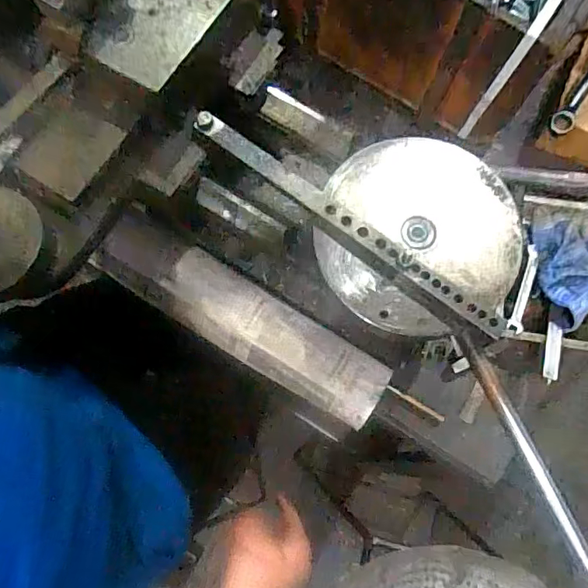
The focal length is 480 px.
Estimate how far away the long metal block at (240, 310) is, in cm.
54.5
